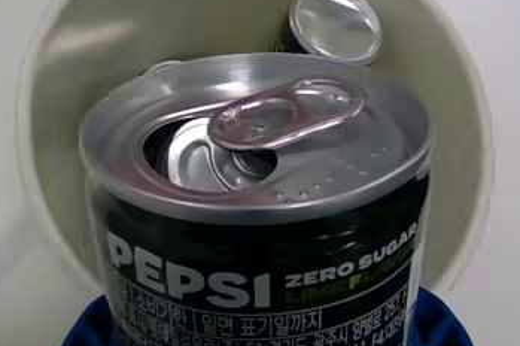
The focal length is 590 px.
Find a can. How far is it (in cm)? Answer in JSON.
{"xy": [331, 21], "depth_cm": 31.2}
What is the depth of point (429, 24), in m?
0.30
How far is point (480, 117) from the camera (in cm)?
28.2
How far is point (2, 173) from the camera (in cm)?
43.4
